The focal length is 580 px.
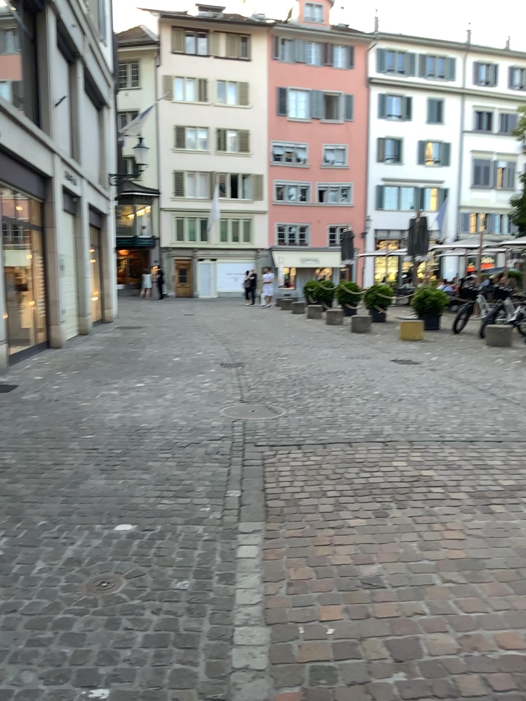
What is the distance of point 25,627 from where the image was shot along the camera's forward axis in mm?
2213

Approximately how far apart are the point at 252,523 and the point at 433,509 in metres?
1.02

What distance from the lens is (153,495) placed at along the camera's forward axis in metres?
3.58

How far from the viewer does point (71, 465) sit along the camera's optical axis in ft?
13.4

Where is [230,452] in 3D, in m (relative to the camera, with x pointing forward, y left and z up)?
(4.55, 0.25, -0.85)

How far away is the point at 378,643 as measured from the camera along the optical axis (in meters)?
2.10

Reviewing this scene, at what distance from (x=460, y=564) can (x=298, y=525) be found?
86cm

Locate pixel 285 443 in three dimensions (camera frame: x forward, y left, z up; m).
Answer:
(4.74, -0.19, -0.82)

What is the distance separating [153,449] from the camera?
179 inches

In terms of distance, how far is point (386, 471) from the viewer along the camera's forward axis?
13.0ft

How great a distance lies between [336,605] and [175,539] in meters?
0.98

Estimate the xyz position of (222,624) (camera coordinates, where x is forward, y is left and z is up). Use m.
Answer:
(2.26, 0.16, -1.09)

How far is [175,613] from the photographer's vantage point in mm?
2322

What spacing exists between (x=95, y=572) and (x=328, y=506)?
1375 mm

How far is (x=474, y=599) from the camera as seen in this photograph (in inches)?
92.5

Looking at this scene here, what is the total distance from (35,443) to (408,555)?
309cm

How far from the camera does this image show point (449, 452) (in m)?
4.34
